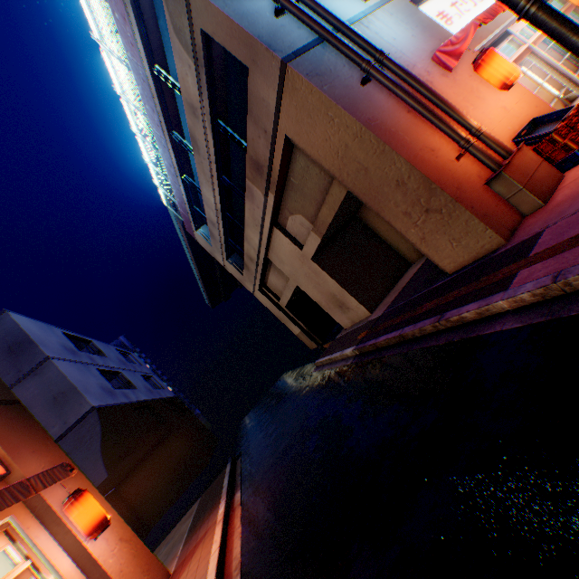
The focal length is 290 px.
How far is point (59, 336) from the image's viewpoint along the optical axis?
50.8ft

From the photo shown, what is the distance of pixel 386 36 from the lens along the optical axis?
6.87 meters

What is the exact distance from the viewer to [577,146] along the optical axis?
208 inches

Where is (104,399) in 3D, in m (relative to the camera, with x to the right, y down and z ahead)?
(-8.70, 5.17, 13.61)

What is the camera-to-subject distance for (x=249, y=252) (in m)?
15.6

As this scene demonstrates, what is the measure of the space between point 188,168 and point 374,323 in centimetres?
1206

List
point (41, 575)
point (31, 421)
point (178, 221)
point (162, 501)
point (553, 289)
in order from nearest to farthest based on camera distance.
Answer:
point (553, 289)
point (41, 575)
point (31, 421)
point (162, 501)
point (178, 221)

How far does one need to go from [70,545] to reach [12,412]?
11.1 ft

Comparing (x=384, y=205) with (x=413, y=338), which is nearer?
(x=413, y=338)

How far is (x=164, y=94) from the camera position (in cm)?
1091

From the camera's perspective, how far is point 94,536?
221 inches

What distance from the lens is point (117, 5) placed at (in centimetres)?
870

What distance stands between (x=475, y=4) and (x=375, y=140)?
22.6 ft

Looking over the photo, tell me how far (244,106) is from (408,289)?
7.64 metres

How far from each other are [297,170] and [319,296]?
6.38 metres

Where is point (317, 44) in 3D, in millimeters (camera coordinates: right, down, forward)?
(629, -5399, 6387)

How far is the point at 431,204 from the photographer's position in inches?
234

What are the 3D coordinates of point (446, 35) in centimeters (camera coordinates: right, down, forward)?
(394, -637, 727)

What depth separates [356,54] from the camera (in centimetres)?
593

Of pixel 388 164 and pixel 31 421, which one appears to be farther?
pixel 31 421

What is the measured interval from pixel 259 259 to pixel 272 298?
15.4 feet

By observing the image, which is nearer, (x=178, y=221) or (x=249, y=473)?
(x=249, y=473)

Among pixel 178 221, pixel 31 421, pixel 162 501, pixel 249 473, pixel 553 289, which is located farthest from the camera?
pixel 178 221
